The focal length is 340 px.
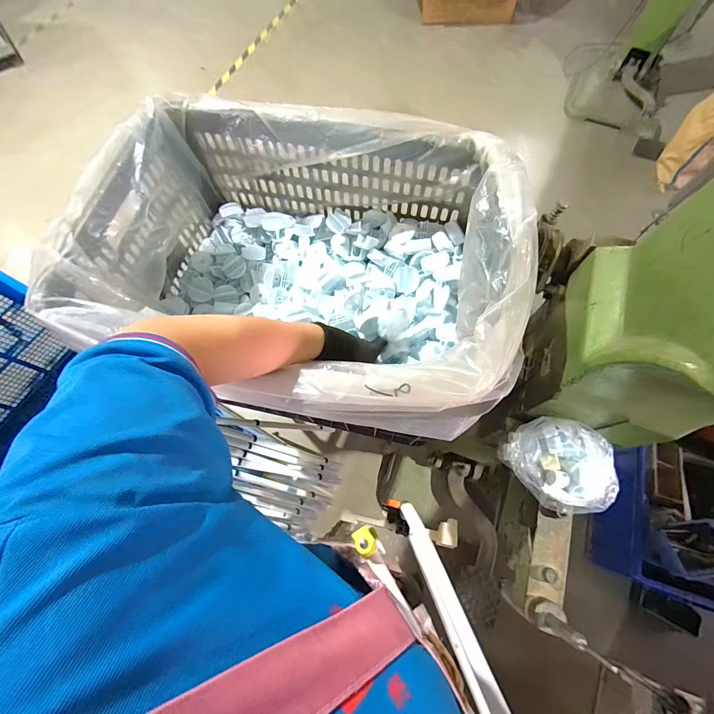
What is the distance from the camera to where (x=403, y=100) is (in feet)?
6.369

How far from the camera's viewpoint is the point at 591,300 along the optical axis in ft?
1.383

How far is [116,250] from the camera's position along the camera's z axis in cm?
53.8

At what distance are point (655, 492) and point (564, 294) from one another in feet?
3.369

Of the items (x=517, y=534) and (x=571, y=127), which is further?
(x=571, y=127)

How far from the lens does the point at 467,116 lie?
194.6 centimetres

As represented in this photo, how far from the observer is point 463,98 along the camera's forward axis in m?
2.018

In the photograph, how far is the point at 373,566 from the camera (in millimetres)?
361

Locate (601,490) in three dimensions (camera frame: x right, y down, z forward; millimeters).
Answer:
(324, 176, 455)

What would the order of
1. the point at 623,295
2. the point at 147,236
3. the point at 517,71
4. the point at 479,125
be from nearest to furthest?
the point at 623,295, the point at 147,236, the point at 479,125, the point at 517,71

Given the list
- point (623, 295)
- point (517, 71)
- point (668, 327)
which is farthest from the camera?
point (517, 71)

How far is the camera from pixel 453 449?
1187 millimetres

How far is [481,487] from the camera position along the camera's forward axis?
118.6cm

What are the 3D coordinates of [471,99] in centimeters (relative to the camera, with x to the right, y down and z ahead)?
(67.3, -151.7, 202.2)

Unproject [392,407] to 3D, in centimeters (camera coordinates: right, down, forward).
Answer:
(3.9, 5.5, 37.1)

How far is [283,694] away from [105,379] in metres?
0.206

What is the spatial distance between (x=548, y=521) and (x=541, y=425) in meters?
0.129

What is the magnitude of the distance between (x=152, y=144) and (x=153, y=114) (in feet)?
0.143

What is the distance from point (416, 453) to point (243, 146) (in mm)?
1087

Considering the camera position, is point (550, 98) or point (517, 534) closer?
point (517, 534)

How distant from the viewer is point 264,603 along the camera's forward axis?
0.599 feet

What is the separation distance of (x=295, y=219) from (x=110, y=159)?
13.01 inches
